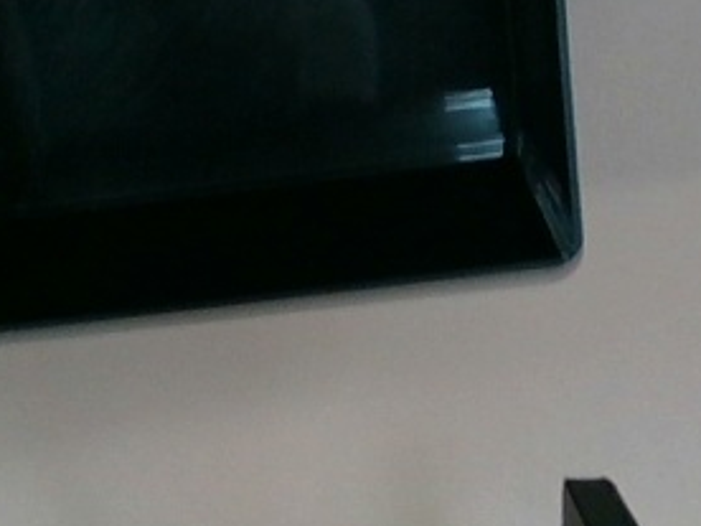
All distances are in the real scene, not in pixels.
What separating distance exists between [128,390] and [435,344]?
0.171 m

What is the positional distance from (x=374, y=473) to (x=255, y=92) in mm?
235

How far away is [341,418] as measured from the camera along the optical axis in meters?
0.555

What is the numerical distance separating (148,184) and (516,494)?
0.273 m

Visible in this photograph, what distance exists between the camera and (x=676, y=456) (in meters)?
0.562

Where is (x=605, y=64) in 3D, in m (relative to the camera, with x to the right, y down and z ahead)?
(0.118, -0.092, 0.450)

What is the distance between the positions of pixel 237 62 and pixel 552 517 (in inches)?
12.61

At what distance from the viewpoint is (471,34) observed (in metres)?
0.445

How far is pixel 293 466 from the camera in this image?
0.573 metres

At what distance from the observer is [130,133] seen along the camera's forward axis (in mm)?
475

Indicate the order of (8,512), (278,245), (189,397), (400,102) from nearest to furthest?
1. (278,245)
2. (400,102)
3. (189,397)
4. (8,512)

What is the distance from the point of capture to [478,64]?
0.453m

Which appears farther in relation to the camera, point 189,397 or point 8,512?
point 8,512

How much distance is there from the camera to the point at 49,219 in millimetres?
491

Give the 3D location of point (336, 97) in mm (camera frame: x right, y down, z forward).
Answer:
(-7, -79, 463)

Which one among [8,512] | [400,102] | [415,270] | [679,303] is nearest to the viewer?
[415,270]

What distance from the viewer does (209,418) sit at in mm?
558

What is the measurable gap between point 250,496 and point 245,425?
0.051m

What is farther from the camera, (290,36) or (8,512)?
(8,512)

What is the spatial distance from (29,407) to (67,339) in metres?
0.053

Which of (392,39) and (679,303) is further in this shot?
(679,303)

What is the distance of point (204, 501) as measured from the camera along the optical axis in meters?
0.588

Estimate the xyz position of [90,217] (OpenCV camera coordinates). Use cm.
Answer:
(-12.9, -2.3, 48.7)
